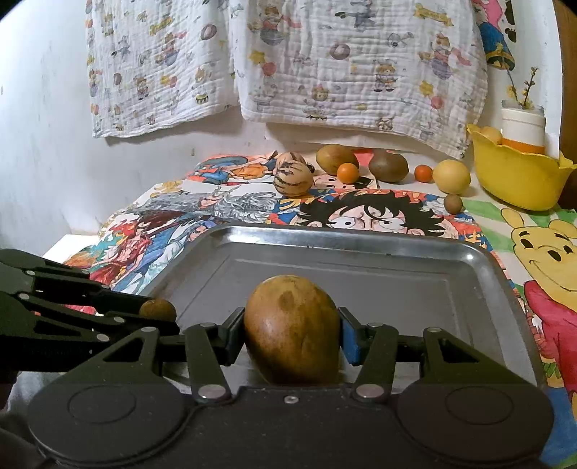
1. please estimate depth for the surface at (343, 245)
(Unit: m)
0.265 m or so.
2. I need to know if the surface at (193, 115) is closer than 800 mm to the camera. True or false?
True
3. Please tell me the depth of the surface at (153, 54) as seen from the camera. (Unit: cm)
Its depth is about 45.0 cm.
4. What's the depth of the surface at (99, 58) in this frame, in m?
The camera is 0.458 m from the surface at (99, 58).
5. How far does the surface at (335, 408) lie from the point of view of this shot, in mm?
It's about 50 mm away.
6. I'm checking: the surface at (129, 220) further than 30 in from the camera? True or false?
False
